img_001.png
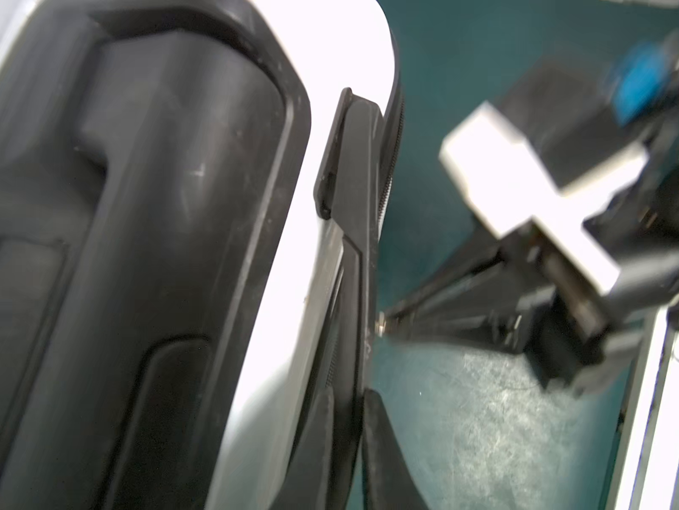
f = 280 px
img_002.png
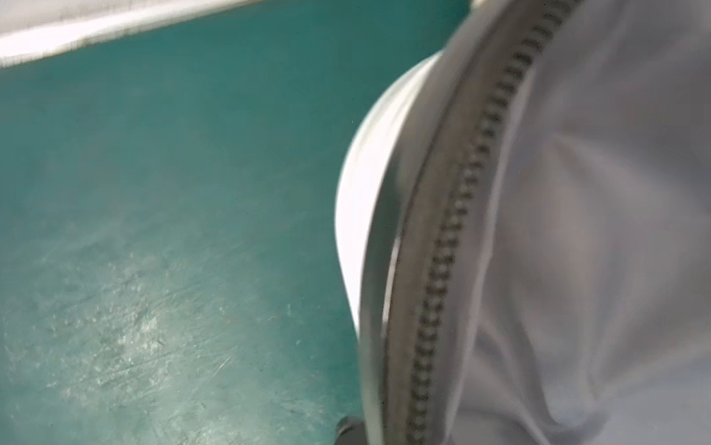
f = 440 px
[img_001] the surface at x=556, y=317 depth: 14 cm
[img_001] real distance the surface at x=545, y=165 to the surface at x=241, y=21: 10 cm
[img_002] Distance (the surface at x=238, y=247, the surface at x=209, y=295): 3 cm
